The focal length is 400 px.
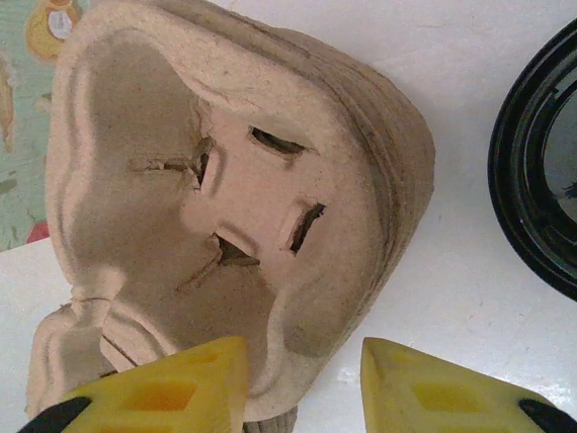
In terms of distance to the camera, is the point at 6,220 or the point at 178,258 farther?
the point at 6,220

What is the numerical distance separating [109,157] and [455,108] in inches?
5.05

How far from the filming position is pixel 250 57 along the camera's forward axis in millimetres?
85

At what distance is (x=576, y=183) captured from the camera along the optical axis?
0.120 metres

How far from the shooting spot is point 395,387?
0.068 metres

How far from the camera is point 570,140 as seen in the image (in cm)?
11.8

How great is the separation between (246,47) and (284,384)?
0.081 meters

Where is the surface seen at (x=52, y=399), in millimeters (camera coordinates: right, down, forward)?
(-102, 79, 174)

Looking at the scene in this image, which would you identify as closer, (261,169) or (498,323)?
(261,169)

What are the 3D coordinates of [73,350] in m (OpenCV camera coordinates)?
(-0.089, 0.056, 0.167)

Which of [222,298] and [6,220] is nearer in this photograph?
[222,298]

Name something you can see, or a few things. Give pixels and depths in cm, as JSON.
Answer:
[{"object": "black lid", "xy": [570, 174], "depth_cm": 12.0}]

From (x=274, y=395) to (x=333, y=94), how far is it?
76mm

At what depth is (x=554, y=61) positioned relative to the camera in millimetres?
107

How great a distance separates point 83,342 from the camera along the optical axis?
167mm

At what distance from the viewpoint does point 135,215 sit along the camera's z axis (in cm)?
14.5

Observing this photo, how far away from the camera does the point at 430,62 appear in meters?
0.155

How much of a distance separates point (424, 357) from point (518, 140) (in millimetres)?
74
